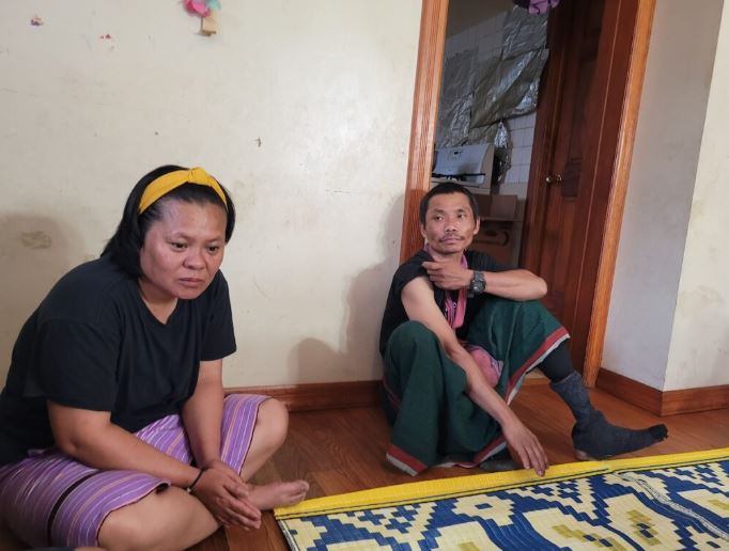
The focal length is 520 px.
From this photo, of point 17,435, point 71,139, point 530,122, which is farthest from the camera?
point 530,122

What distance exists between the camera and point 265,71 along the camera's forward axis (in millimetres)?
1508

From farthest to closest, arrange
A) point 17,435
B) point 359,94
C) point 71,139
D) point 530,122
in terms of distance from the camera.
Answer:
1. point 530,122
2. point 359,94
3. point 71,139
4. point 17,435

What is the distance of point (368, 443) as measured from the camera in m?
1.52

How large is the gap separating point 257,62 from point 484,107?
2.26 m

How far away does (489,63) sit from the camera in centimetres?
339

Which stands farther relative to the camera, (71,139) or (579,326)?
(579,326)

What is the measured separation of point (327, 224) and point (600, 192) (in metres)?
1.20

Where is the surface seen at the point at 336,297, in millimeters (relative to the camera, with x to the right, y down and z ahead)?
(-93, 72, 1721)

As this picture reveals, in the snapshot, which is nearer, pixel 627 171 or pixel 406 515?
pixel 406 515

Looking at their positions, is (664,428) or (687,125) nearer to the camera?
(664,428)

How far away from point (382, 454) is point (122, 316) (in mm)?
848

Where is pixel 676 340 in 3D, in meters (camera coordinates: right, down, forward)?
(1.15, 0.24, 1.92)

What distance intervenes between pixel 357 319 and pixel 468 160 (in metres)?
1.93

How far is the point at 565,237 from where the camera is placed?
2.50m

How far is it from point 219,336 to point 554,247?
76.6 inches

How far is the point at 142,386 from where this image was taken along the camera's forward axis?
950 mm

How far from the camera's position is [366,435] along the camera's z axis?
1.58 meters

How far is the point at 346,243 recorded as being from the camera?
5.59ft

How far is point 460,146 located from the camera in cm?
358

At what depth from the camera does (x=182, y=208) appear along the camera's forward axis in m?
0.87

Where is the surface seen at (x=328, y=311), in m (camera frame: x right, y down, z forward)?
(-0.12, 0.12, 1.72)

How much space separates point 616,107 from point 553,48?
0.85 metres
